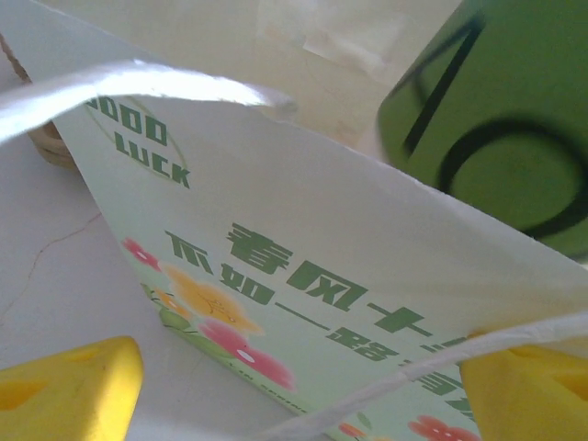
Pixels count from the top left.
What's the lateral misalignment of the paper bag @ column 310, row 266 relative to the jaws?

0.3 centimeters to the right to line up with the paper bag @ column 310, row 266.

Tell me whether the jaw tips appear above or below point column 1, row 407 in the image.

The jaw tips appear above point column 1, row 407 in the image.

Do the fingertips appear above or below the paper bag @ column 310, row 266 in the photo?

In the photo, the fingertips are below the paper bag @ column 310, row 266.

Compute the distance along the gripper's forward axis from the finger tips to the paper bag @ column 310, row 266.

Approximately 2.1 centimeters.

